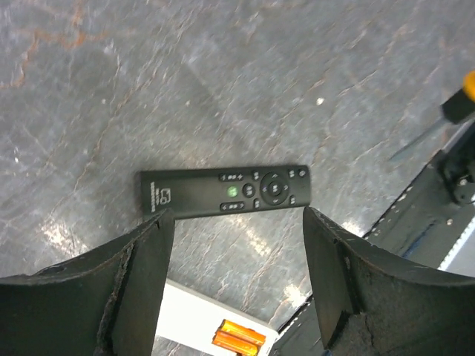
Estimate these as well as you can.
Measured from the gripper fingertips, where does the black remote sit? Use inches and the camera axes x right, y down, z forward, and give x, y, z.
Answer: (-0.4, -0.4, 3.5)
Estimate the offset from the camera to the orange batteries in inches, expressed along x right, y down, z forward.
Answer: (-0.1, 5.1, 9.3)
